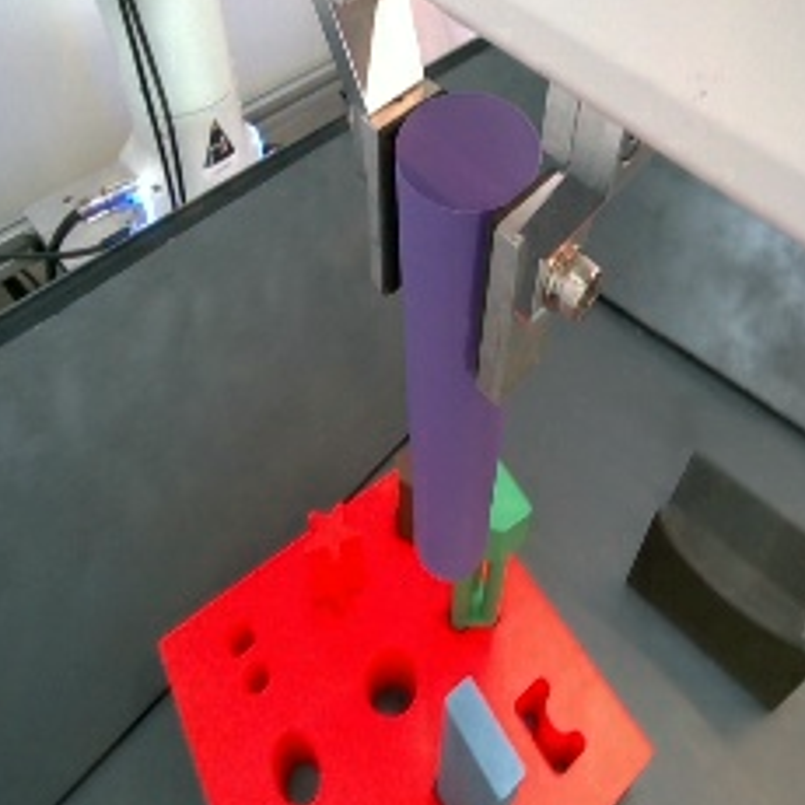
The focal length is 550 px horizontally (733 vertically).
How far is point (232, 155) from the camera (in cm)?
58.7
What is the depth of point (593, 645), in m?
0.421
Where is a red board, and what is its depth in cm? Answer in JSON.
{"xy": [271, 659], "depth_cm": 36.2}
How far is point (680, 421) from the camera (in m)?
0.538
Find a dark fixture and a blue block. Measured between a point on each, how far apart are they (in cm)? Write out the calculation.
Dark fixture: pixel (740, 575), depth ≈ 44.4 cm
Blue block: pixel (481, 754), depth ≈ 23.7 cm
Gap across the image ≈ 23.7 cm
Depth gap = 44.4 - 23.7 = 20.7 cm
Straight-line distance = √(gap across the image² + depth gap²) = √(23.7² + 20.7²) = 31.5 cm
